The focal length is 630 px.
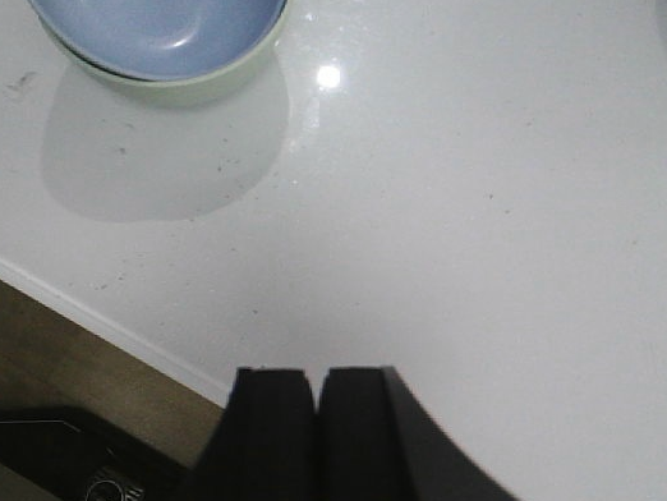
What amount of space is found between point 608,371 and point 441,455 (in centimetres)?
28.0

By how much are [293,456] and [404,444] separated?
0.051 ft

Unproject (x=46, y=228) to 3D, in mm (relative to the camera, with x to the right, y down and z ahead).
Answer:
(-156, -12, 336)

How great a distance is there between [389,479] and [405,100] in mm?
315

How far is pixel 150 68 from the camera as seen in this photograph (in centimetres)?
34.6

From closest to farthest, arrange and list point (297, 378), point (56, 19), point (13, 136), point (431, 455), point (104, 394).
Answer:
point (431, 455), point (297, 378), point (56, 19), point (13, 136), point (104, 394)

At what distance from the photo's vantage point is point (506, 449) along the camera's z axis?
31.9 centimetres

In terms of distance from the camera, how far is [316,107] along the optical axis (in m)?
0.370

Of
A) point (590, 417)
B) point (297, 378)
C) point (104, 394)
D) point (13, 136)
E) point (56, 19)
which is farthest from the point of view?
point (104, 394)

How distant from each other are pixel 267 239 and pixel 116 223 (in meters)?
0.083

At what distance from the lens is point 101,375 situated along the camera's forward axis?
1.083 metres

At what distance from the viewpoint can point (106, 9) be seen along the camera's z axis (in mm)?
353

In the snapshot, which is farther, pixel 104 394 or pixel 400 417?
pixel 104 394

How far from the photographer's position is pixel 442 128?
37.1 centimetres

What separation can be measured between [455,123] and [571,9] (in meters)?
0.112

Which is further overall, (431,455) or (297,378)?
(297,378)

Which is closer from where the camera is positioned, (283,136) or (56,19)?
(56,19)

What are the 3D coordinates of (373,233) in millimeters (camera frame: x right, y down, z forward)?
(22, -10, 348)

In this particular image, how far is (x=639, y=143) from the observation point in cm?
37.6

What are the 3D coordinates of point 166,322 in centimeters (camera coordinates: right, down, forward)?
(-8.7, 3.8, 32.6)

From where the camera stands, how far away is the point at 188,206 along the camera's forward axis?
13.61 inches

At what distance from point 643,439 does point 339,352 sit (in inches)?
6.18

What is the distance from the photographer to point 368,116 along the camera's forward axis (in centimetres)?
37.0
